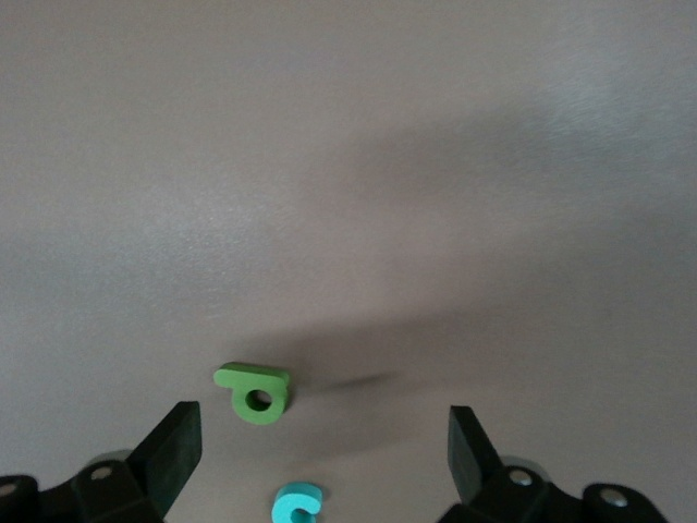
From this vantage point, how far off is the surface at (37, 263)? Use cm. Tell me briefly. From the viewpoint of this photo, the surface at (37, 263) is 19.0 centimetres away.
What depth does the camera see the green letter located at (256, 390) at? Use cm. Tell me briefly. The green letter located at (256, 390) is at a depth of 19.4 centimetres.
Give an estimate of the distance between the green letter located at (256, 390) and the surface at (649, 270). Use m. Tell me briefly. From the green letter located at (256, 390) to the surface at (649, 270) it is 0.181 metres.
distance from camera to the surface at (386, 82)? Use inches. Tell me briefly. Along the camera's viewing axis, the surface at (386, 82) is 6.8 inches out.
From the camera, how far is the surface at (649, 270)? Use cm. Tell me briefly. Relative to the camera, the surface at (649, 270) sits at a depth of 17.9 centimetres.
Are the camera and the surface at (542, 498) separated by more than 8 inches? no
